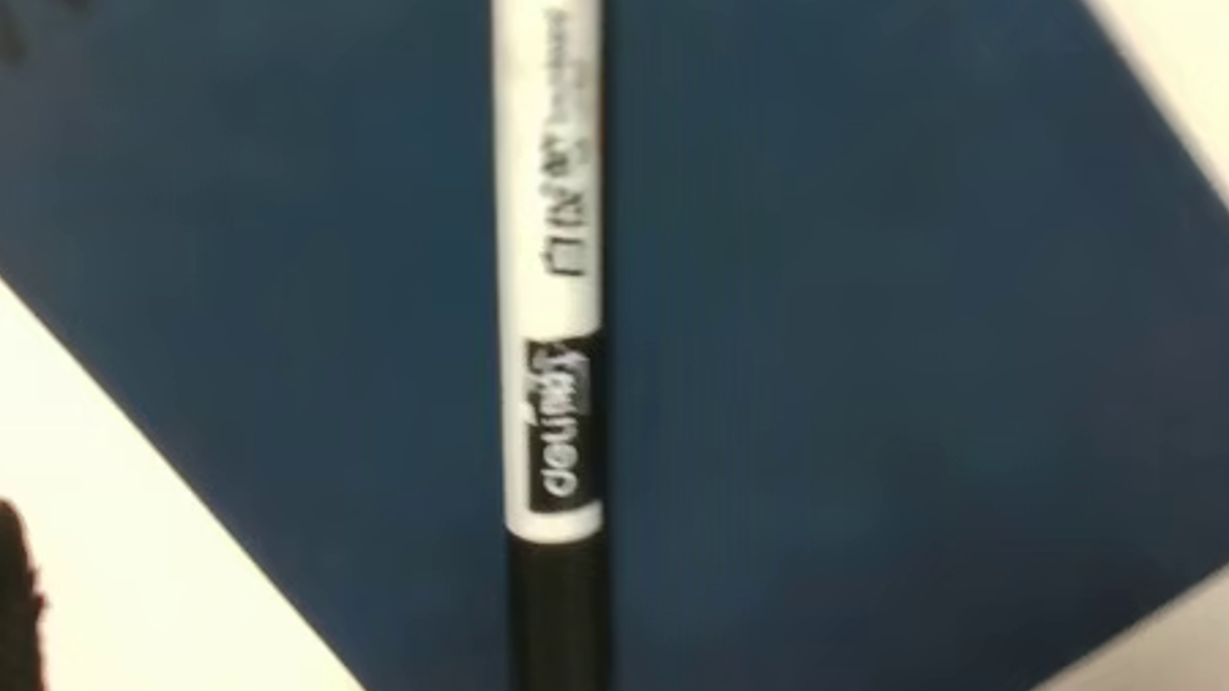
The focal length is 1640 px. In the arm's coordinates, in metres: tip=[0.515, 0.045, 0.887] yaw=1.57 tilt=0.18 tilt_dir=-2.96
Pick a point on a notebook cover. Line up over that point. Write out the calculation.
Notebook cover: at (968, 383)
Spot straight below the gripper: (656, 203)
Gap right in the image ≈ 0.049 m
Gap up in the image ≈ -0.029 m
Image right, in the arm's axes = (cos(yaw), sin(yaw)) = (cos(1.57), sin(1.57)) = (0.001, 1.000)
Image up, in the arm's axes = (-sin(yaw), cos(yaw)) = (-1.000, 0.001)
Move = gap right × image right + gap up × image up = 0.049 × (0.001, 1.000) + (-0.029) × (-1.000, 0.001) = (0.029, 0.049) m
Goal = tip + move = (0.515, 0.045) + (0.029, 0.049) = (0.544, 0.094) m
Distance to move = √(0.029² + 0.049²) = 0.057 m
Lined up before moving (within 0.02 m)? 0.057 ≥ 0.02, so no
